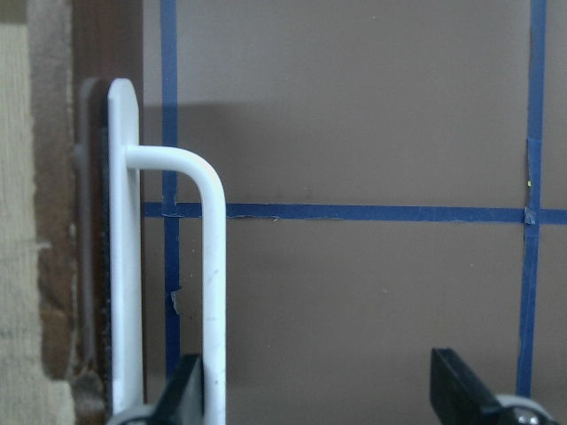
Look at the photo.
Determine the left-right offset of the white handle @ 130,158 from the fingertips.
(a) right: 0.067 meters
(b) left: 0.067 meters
(b)
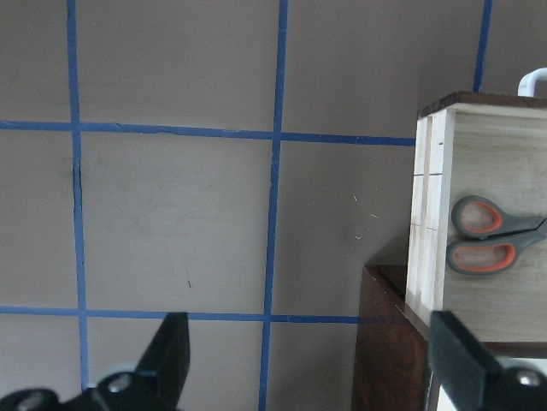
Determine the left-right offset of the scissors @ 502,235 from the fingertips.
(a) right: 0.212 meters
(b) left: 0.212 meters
(a)
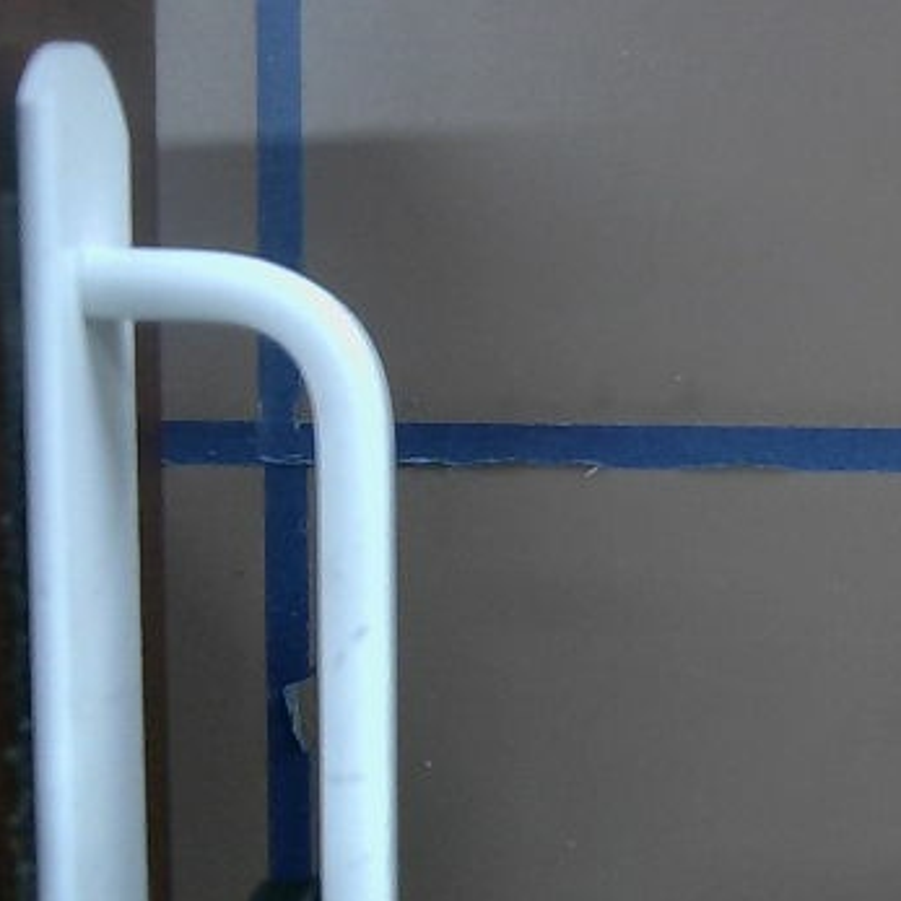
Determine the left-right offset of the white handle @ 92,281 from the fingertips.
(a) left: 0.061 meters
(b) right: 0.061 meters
(a)
